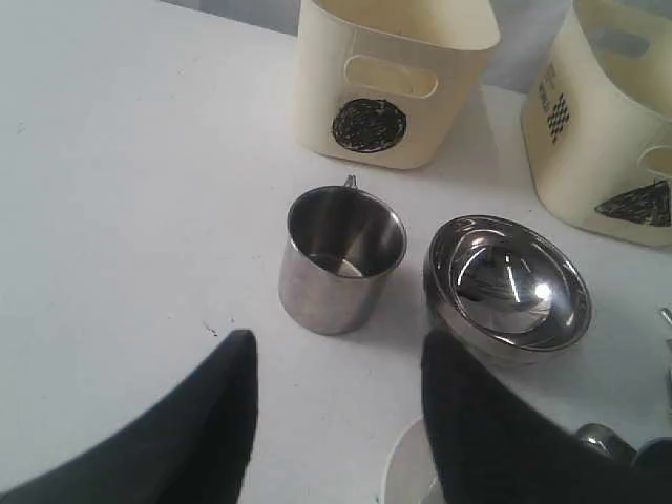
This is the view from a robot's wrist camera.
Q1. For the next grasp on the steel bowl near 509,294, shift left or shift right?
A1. right

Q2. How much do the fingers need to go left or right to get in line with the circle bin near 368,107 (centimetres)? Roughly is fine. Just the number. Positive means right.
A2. 3

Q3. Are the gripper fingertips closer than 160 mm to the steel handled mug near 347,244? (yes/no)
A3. no

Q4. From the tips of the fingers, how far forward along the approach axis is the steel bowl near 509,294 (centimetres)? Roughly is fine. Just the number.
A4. 26

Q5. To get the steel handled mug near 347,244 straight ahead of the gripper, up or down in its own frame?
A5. down

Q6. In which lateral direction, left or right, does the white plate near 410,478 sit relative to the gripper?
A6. right

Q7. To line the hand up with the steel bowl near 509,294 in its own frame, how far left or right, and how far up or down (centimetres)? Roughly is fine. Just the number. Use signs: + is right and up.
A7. [13, -12]

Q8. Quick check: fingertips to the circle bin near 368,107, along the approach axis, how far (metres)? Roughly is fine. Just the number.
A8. 0.37

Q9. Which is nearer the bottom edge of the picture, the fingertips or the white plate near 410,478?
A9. the white plate near 410,478

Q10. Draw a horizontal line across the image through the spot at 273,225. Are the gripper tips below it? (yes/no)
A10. yes

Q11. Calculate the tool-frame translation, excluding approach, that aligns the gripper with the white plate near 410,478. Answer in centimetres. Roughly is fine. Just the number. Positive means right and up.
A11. [4, -18]

